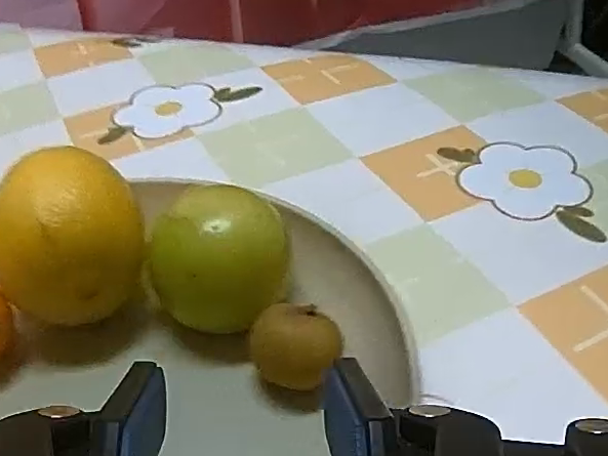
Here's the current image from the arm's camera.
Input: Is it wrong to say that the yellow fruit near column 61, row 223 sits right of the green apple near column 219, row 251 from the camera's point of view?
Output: Yes
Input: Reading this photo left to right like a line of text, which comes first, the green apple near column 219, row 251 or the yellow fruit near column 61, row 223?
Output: The yellow fruit
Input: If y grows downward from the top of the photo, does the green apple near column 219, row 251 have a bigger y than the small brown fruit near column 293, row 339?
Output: No
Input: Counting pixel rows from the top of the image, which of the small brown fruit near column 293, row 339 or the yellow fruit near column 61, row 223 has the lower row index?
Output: The yellow fruit
